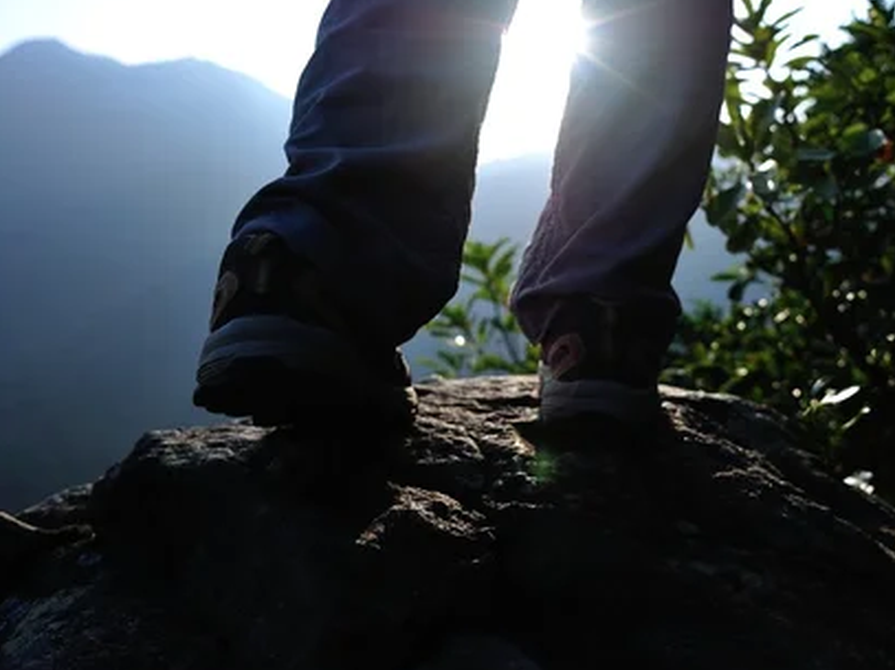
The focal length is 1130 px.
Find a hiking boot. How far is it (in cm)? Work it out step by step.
Location: (293, 350)
Endpoints: (216, 288), (405, 427)
Apparent size = √((405 - 216)² + (427 - 288)²) = 235 px
Physical size ≈ 17.0 cm
Depth = focal length × physical size / apparent size = 1130 × 17.0 / 235 = 81.7 cm
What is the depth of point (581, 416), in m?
0.973
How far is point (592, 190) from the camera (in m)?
1.043
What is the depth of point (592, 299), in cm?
98.6
